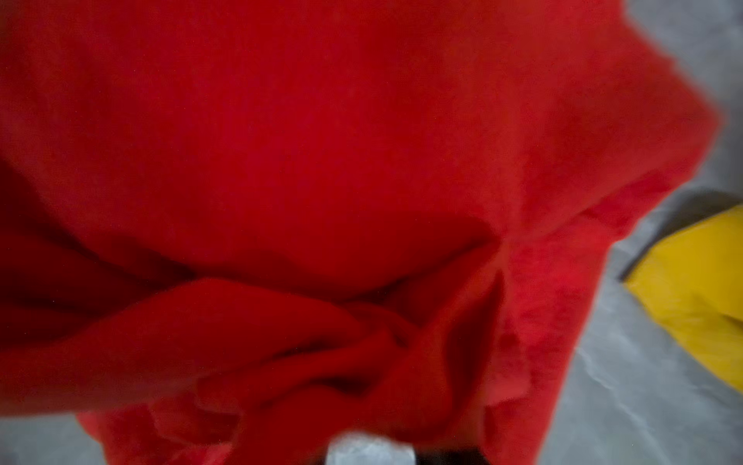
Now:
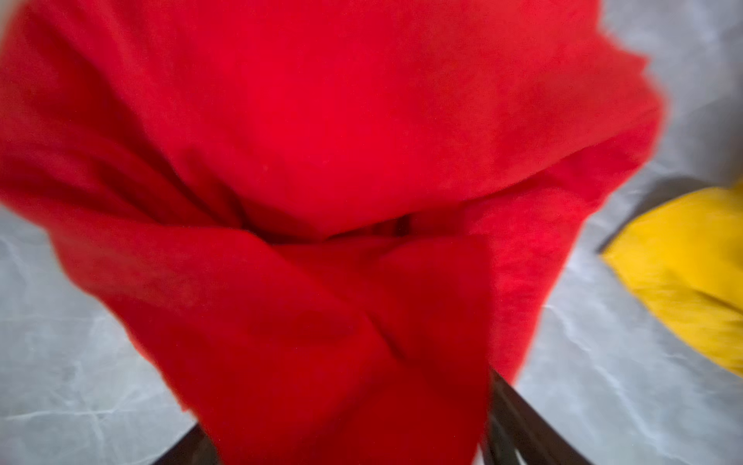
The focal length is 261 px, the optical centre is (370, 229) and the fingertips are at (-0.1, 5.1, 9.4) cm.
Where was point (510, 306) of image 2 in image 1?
[535, 363]
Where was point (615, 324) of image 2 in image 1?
[638, 356]
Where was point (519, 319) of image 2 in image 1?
[546, 379]
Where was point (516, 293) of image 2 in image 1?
[542, 346]
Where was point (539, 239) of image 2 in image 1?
[564, 277]
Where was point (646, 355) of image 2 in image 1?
[671, 389]
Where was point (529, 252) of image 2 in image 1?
[553, 294]
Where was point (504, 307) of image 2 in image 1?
[529, 365]
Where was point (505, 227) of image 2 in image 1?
[525, 265]
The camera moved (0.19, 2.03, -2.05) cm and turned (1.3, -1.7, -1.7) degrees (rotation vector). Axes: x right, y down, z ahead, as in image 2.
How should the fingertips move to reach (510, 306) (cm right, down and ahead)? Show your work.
Same point in image 1: (535, 363)
Lens distortion: small
Without the rotation = (535, 363) rotated by (-1.3, 1.7, 1.7) degrees = (544, 378)
Shift in y = 378 - 306 = 72 px
Pixels from centre = 378 - 229 = 149 px
Depth = (focal length × move down - pixels from centre × move ahead) / shift = (261 × 2.03 - 149 × (-2.05)) / 72 = (529.83 - (-305.45)) / 72 = 835.28 / 72 = 11.6 cm
Right of the camera ≈ 6.2 cm
Down from the camera ≈ 3.2 cm
Offset = (right, down, depth) - fingertips = (6.2, 3.2, 11.6) - (-0.1, 5.1, 9.4) = (6.3, -1.9, 2.2) cm
Between the fingers? no
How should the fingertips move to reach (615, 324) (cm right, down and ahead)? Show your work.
Same point in image 1: (638, 356)
Lens distortion: small
Without the rotation = (638, 356) rotated by (-1.3, 1.7, 1.7) degrees = (654, 376)
Shift in y = 376 - 324 = 52 px
Pixels from centre = 376 - 229 = 147 px
Depth = (focal length × move down - pixels from centre × move ahead) / shift = (261 × 2.03 - 147 × (-2.05)) / 52 = (529.83 - (-301.35)) / 52 = 831.18 / 52 = 16.0 cm
Right of the camera ≈ 15.1 cm
Down from the camera ≈ 5.4 cm
Offset = (right, down, depth) - fingertips = (15.1, 5.4, 16.0) - (-0.1, 5.1, 9.4) = (15.2, 0.3, 6.6) cm
Between the fingers? no
